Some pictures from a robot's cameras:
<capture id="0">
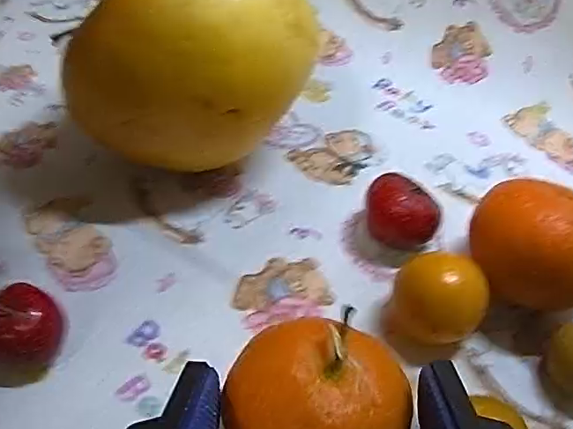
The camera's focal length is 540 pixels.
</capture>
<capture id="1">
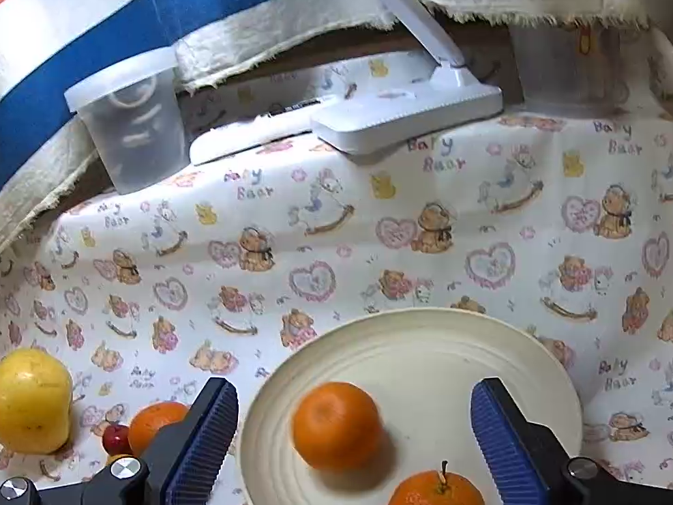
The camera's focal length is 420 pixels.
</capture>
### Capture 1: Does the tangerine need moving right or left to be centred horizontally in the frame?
right

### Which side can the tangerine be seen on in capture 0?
right

